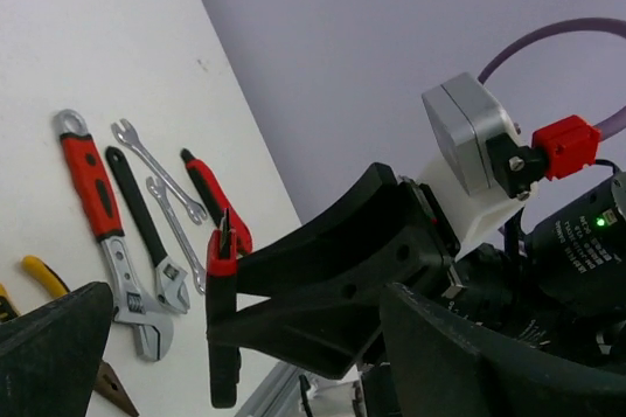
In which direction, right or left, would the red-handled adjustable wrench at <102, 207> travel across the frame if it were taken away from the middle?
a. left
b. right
a.
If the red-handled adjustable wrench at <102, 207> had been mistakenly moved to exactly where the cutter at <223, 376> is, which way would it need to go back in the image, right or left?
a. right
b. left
b.
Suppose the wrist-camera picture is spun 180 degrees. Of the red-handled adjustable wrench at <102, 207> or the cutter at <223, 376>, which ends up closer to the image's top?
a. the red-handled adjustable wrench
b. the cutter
b.
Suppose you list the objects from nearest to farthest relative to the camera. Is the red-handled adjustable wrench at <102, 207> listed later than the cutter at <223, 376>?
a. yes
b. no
a.
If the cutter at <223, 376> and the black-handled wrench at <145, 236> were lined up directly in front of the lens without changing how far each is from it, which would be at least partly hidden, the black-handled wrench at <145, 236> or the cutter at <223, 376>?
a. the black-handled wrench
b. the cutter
a.
